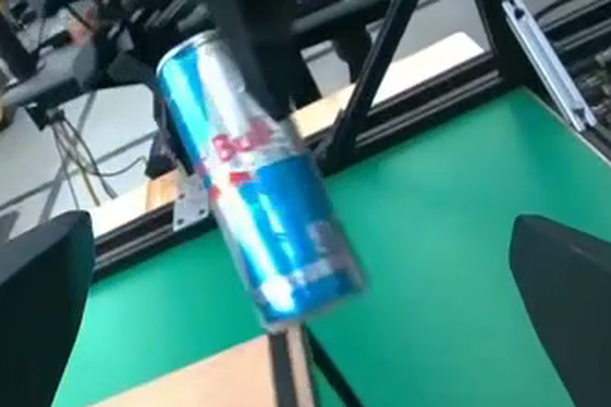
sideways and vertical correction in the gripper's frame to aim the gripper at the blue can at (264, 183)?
4 millimeters to the left and 55 millimeters down
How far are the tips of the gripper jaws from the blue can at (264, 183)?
About 154 millimeters
